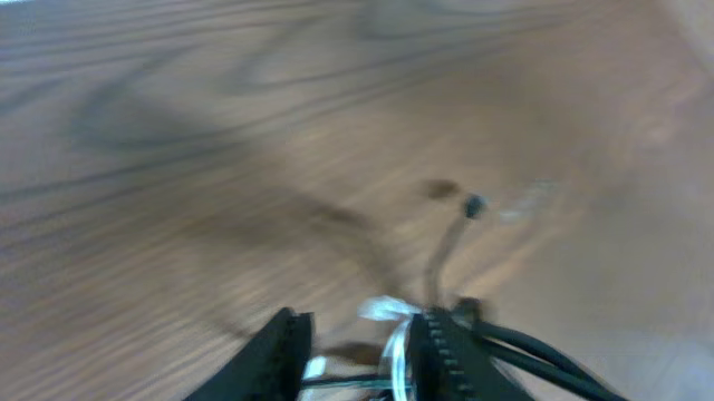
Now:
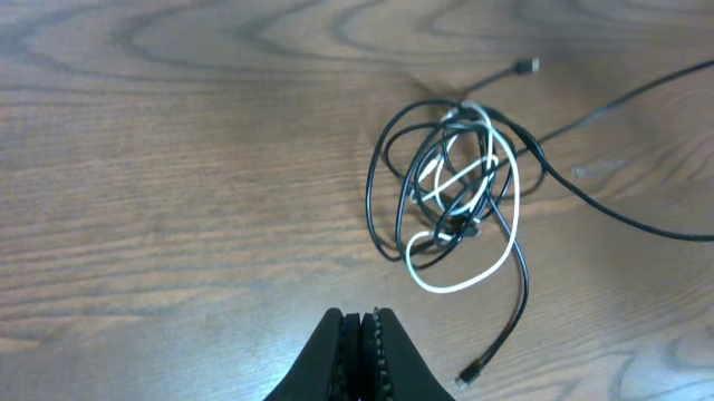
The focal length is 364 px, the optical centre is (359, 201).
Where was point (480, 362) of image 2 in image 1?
out of view
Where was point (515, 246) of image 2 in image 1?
hidden
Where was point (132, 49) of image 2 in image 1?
out of view
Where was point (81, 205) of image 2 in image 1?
out of view
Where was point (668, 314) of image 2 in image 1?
[668, 352]
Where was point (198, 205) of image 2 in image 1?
out of view
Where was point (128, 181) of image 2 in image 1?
out of view
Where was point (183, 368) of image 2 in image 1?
out of view
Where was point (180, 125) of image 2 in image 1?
out of view
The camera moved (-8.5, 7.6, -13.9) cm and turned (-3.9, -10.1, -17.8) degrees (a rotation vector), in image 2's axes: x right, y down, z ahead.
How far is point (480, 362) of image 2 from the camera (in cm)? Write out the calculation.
Same point in image 1: out of view, so can't triangulate
Depth by eye: about 37.0 cm
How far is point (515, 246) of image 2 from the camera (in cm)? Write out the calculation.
Same point in image 1: hidden, so can't triangulate
Depth by eye: about 40.0 cm
